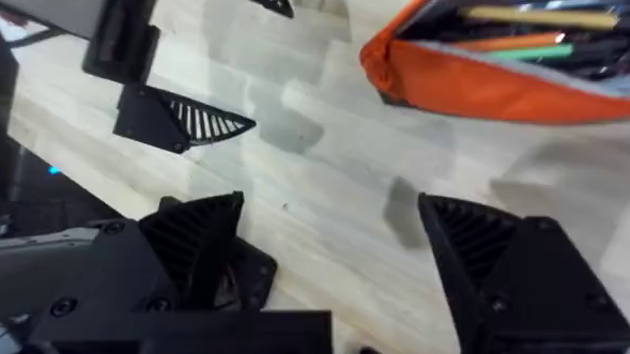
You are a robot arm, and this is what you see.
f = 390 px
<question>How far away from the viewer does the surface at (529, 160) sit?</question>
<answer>Somewhere near 0.335 m.</answer>
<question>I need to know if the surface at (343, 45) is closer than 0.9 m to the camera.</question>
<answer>Yep</answer>
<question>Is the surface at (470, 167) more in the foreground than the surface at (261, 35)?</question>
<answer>Yep</answer>
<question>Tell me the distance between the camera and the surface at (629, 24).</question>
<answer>The surface at (629, 24) sits about 0.259 m away.</answer>
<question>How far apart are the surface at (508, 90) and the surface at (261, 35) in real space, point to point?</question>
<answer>That's roughly 0.300 m.</answer>
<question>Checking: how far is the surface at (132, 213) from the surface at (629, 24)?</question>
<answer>roughly 0.626 m</answer>
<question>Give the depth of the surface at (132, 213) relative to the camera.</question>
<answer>Maybe 0.607 m.</answer>
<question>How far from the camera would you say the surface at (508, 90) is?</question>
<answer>The depth is 0.281 m.</answer>
